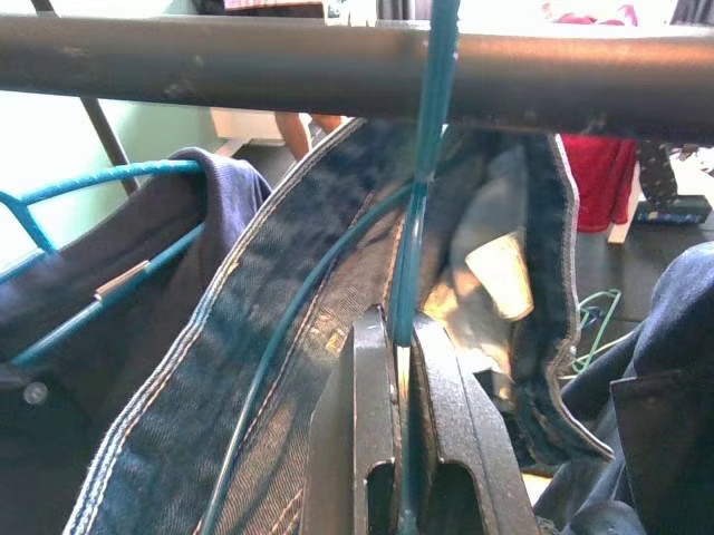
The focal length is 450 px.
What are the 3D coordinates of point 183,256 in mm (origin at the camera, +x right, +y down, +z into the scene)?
(-83, -3, 213)

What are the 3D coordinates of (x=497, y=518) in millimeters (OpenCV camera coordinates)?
(20, 37, 64)

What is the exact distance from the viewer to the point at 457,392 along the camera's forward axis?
7.3cm

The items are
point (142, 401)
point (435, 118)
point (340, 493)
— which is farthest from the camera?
point (142, 401)

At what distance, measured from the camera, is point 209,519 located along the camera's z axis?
0.13 meters

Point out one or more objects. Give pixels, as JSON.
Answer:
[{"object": "teal wire hanger", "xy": [430, 166]}, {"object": "rail", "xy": [223, 67]}]

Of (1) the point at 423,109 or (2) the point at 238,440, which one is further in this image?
(2) the point at 238,440

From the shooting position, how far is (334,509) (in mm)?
60

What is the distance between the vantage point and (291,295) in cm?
13.5

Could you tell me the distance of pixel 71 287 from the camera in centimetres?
19.7

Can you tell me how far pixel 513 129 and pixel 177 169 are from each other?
0.15 m

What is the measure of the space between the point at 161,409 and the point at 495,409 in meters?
0.09

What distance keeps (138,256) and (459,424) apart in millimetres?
185

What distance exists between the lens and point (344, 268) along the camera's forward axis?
0.14 meters

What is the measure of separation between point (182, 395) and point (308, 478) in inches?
3.29

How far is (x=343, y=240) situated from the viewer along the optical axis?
0.14m

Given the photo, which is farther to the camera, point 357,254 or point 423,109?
point 357,254

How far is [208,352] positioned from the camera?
13.2 centimetres
